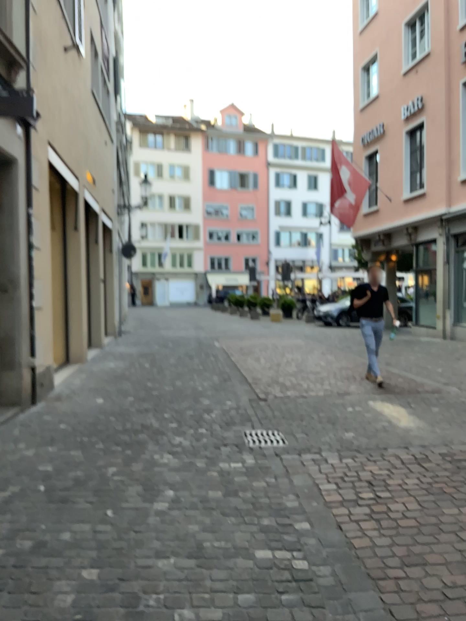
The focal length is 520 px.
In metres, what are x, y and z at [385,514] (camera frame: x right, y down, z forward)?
(0.88, 1.21, 2.98)

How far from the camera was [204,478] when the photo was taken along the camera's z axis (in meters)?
3.54

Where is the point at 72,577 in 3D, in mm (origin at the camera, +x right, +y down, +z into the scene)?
(-707, 1215, 2307)

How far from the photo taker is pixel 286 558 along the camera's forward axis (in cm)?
254

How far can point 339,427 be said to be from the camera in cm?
473

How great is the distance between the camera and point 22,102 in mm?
4535

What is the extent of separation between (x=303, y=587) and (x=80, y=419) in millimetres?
3155

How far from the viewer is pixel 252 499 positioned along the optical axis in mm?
3186

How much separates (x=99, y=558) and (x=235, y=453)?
1.71 metres

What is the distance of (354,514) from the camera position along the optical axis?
300 centimetres

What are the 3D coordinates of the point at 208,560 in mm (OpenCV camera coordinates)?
(-111, 1228, 2486)

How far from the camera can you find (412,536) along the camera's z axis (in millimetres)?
2717

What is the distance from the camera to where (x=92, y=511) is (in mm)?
2973

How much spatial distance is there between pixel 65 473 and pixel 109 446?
61cm

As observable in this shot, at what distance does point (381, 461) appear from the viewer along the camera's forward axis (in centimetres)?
385
